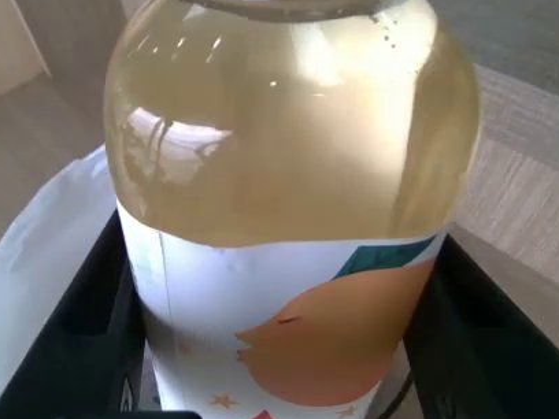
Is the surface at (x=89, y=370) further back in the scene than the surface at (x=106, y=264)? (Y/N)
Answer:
N
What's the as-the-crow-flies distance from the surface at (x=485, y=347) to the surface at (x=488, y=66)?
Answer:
11.4cm
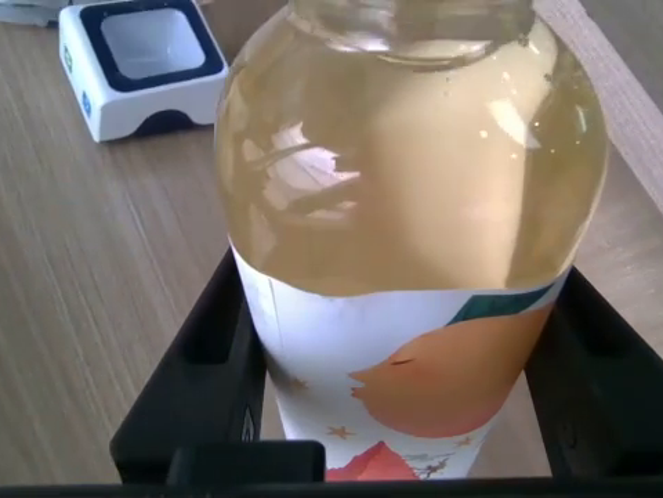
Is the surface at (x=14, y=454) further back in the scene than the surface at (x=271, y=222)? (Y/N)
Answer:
Y
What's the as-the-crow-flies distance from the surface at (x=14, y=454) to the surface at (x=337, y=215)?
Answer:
31.6cm
